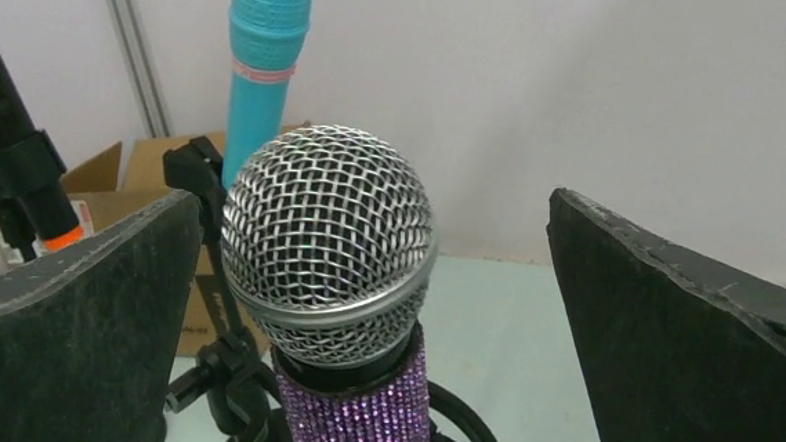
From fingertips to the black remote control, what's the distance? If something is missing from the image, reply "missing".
missing
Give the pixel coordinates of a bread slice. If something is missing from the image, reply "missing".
missing
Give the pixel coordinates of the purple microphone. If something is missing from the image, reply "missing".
(330, 229)
